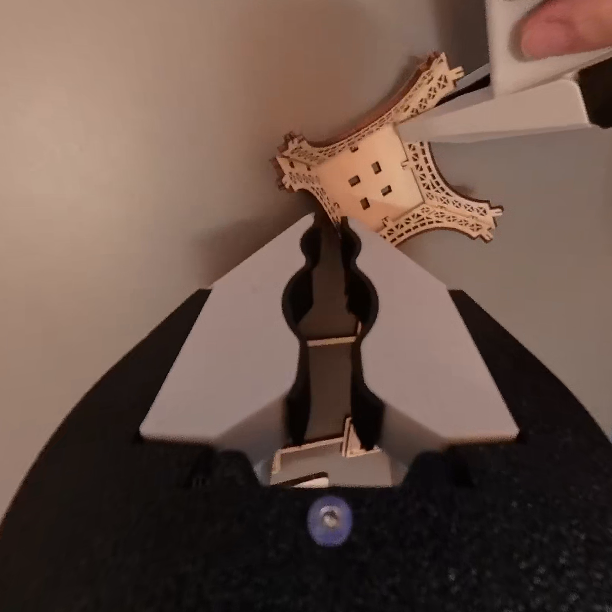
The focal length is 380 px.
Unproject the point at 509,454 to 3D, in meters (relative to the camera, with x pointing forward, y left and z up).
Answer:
(0.063, -0.033, -0.023)

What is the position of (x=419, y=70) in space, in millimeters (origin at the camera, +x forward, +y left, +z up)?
(130, -43, 89)

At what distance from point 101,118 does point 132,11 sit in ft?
0.110

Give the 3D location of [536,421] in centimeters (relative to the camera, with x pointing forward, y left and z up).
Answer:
(6.7, -4.1, -2.0)

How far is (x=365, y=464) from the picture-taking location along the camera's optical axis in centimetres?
22.8

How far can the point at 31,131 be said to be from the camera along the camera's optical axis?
118 millimetres

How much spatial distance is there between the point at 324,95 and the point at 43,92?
0.089 metres

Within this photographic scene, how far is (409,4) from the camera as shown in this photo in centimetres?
12.6

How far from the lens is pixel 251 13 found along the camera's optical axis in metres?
0.116

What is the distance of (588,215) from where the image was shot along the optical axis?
7.65 inches

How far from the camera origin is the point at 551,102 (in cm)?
8.8

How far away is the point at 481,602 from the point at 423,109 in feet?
0.463

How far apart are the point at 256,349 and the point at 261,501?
0.105ft

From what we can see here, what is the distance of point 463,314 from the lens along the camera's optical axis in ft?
0.288

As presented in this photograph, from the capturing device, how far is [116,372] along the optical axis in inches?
3.14

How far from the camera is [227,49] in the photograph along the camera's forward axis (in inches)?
4.70
